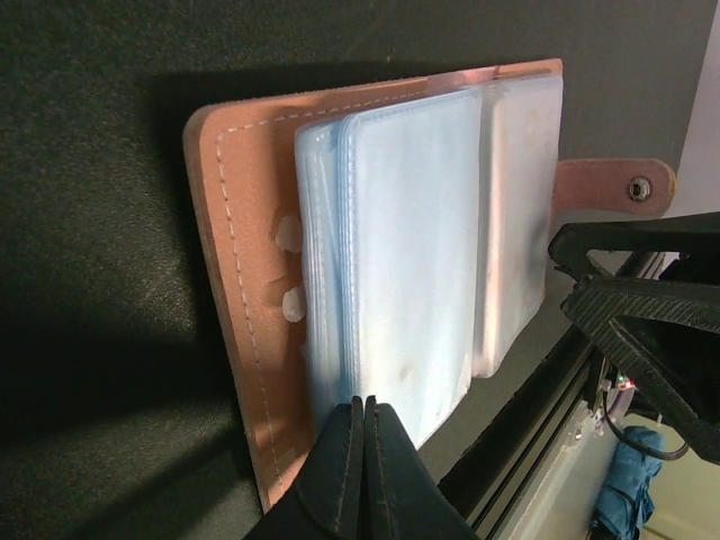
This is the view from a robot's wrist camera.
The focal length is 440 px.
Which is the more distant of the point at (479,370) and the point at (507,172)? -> The point at (479,370)
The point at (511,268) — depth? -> 14.9 cm
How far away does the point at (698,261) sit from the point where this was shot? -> 18.0 cm
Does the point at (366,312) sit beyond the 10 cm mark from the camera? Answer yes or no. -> No
